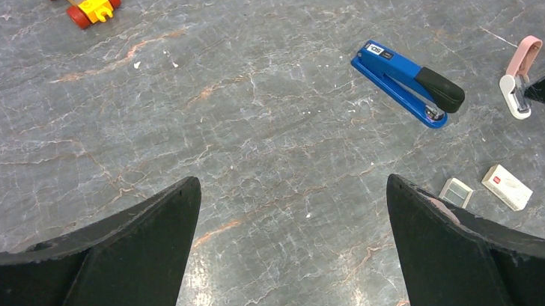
Q: What's the grasp width for the stapler at (x=418, y=87) in centimetres? Number only.
A: 5.5
Q: What size is the white box at (x=499, y=181) along its longest edge in centimetres? Number only.
A: 5.8
Q: Length of the stapler at (x=418, y=87) in centimetres? Number only.
A: 13.9
Q: For this image, determine the depth of the white box at (x=499, y=181). (Unit: centimetres) Number only.
A: 40.7
